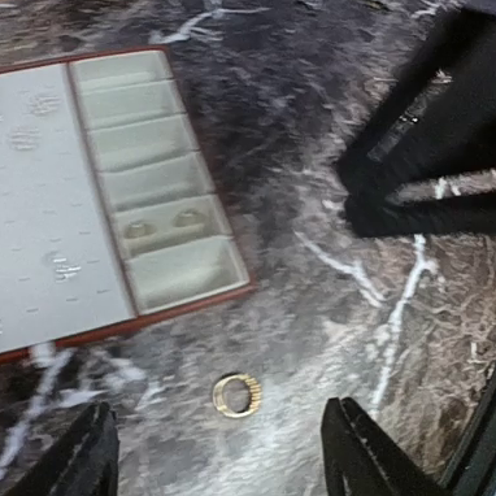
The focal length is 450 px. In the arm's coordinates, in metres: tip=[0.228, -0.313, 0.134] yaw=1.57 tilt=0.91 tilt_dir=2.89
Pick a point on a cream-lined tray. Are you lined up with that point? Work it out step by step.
Cream-lined tray: at (9, 212)
Going straight down, the gripper lands at: (146, 406)
Error right in the image ≈ -0.072 m
Error up in the image ≈ 0.085 m
Image right, in the arm's axes = (cos(yaw), sin(yaw)) = (cos(1.57), sin(1.57)) = (0.001, 1.000)
Image up, in the arm's axes = (-sin(yaw), cos(yaw)) = (-1.000, 0.001)
Move = error right × image right + error up × image up = -0.072 × (0.001, 1.000) + 0.085 × (-1.000, 0.001) = (-0.085, -0.072) m
New position = tip + move = (0.228, -0.313) + (-0.085, -0.072) = (0.143, -0.385) m
Distance to move = √((-0.085)² + (-0.072)²) = 0.111 m
Lined up (within 0.02 m)? 0.111 ≥ 0.02, so no
